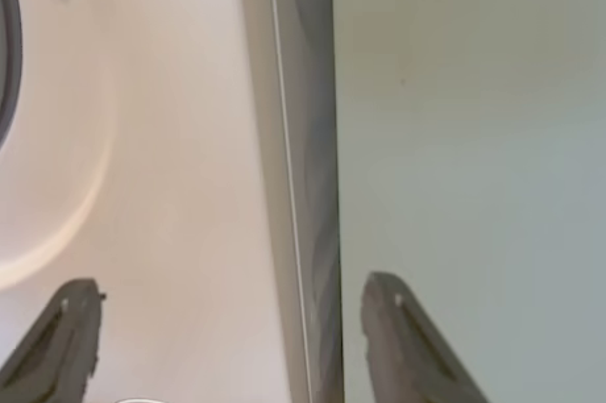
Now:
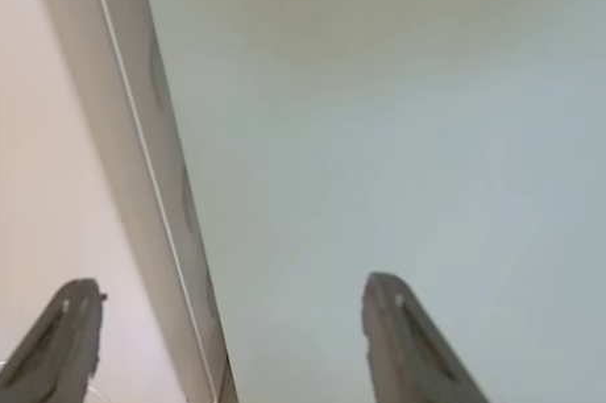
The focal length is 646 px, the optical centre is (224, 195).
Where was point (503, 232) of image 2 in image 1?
[604, 326]
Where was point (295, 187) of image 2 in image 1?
[428, 273]
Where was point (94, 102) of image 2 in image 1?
[273, 192]
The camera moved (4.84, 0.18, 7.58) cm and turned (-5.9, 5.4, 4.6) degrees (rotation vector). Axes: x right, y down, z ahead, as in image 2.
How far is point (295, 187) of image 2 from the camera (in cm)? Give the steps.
Match in image 1: (428, 273)
Lens distortion: small
Corrected for the turn = (428, 273) rotated by (5.9, -5.4, -4.6) degrees = (365, 191)
Parallax in x = 365 − 295 = 70 px
Pixels from centre = 365 − 224 = 141 px
Depth = (focal length × move right − pixels from centre × move ahead) ÷ parallax = (646 × 4.84 − 141 × 7.58) ÷ 70 = (3126.64 − 1068.78) ÷ 70 = 2057.86 ÷ 70 = 29.4 cm
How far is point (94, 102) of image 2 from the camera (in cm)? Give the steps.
Match in image 1: (273, 192)
Lens distortion: small
Corrected for the turn = (273, 192) rotated by (5.9, -5.4, -4.6) degrees = (209, 124)
Parallax in x = 209 − 94 = 115 px
Pixels from centre = 209 − 224 = -15 px
Depth = (focal length × move right − pixels from centre × move ahead) ÷ parallax = (646 × 4.84 − (-15) × 7.58) ÷ 115 = (3126.64 − (-113.7)) ÷ 115 = 3240.34 ÷ 115 = 28.2 cm
